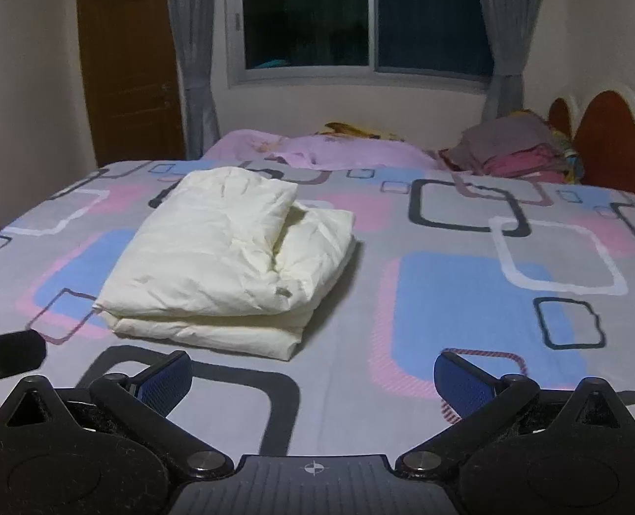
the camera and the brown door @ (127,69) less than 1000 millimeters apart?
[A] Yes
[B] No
B
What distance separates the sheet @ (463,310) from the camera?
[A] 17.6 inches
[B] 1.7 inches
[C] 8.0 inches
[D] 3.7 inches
A
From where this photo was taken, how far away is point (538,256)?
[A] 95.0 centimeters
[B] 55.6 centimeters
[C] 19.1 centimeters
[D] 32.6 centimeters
B
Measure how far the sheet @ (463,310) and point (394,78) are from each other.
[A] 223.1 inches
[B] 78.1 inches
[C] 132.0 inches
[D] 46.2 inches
B
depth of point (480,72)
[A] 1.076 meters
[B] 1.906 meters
B
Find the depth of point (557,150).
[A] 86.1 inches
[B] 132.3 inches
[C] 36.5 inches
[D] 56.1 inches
D
